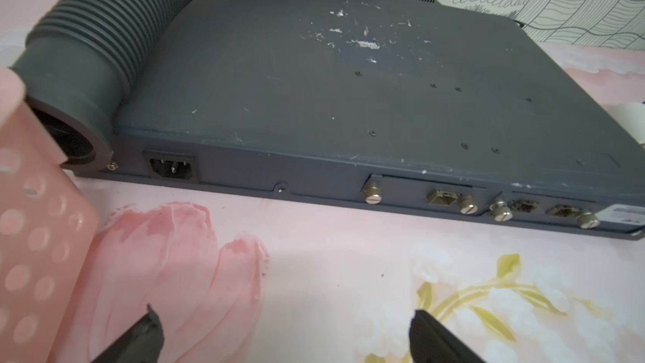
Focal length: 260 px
**How far off is the pink basket at (8, 216) from whoever took this picture, in millimeters?**
approximately 88 mm

**Hey, is the hand aimed at the pink basket at (8, 216) to within about 50 mm? Return a boolean.**
false

